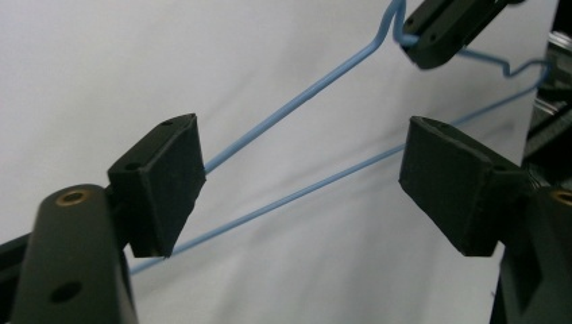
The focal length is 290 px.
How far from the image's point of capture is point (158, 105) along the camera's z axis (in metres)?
0.231

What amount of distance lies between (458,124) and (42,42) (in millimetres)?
366

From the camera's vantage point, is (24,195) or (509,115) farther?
(509,115)

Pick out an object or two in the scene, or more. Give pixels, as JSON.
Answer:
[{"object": "hanger", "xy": [290, 196]}]

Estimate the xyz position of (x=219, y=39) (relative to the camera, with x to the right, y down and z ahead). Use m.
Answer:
(-0.060, -0.111, 0.265)

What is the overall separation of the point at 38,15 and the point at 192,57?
0.135m

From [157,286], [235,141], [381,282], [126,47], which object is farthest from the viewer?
[126,47]

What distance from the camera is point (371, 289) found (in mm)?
199

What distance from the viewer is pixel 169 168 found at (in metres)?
0.085

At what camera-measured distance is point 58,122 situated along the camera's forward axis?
0.702ft

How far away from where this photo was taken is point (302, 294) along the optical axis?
19.2 centimetres

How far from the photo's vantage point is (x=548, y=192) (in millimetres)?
70

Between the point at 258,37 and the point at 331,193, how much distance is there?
16.1 centimetres

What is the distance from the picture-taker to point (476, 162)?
76 mm

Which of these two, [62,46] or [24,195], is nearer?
[24,195]

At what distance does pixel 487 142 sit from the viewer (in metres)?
0.264

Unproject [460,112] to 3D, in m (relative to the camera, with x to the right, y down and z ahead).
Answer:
(0.166, -0.046, 0.273)

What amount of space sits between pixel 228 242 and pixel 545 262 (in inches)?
6.71
